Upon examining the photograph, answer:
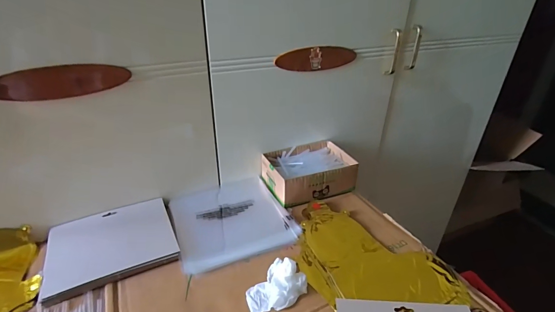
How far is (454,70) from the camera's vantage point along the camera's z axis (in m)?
1.19

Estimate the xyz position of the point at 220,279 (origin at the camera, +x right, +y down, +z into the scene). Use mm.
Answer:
(-91, 198, 494)

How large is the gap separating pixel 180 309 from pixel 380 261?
0.33m

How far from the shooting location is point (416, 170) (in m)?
1.46

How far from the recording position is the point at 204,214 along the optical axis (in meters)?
0.62

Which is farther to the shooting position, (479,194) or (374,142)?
(479,194)

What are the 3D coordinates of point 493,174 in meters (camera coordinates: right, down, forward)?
(0.896, 0.078, 1.275)

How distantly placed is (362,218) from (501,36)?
2.798 ft

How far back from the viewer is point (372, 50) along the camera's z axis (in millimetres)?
758

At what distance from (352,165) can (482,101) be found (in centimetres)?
77.1

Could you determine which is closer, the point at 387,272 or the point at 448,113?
the point at 387,272

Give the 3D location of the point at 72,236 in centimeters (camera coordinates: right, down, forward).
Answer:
(-36.7, 14.4, 55.1)

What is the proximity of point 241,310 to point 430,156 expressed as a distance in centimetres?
121.9

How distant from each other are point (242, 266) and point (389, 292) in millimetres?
237

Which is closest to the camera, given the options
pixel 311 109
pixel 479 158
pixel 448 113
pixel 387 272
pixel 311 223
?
pixel 387 272

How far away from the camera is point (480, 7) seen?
1027mm

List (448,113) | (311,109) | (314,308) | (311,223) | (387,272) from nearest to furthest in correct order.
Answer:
(314,308), (387,272), (311,223), (311,109), (448,113)

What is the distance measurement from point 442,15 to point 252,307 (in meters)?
1.20

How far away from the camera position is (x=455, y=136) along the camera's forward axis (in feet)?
4.20

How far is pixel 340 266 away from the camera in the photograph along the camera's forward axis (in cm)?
52.0

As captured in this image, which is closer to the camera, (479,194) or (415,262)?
(415,262)

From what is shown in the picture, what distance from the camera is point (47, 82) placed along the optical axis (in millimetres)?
466

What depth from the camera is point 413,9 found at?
716 millimetres
